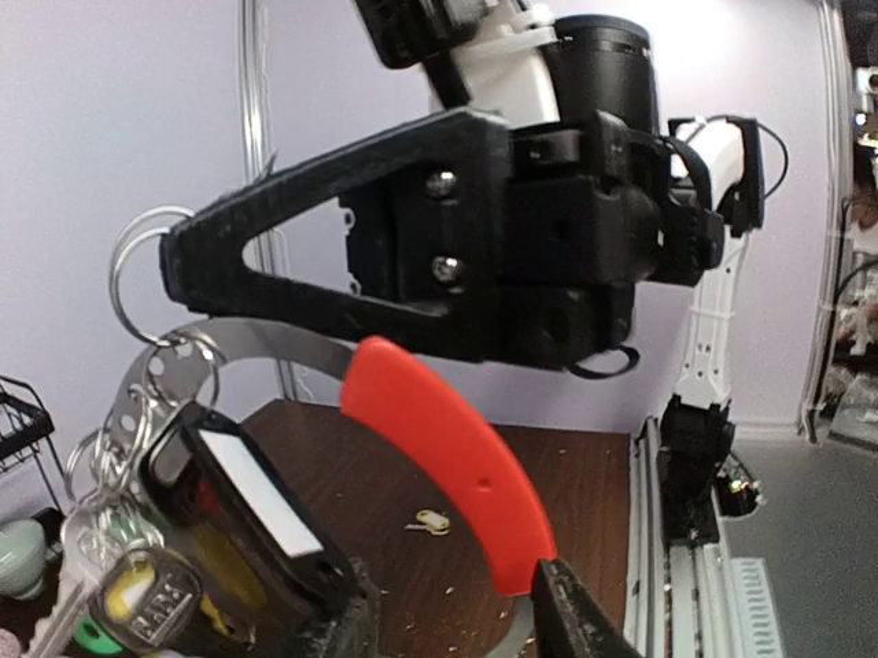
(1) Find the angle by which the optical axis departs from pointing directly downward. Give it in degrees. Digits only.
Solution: 74
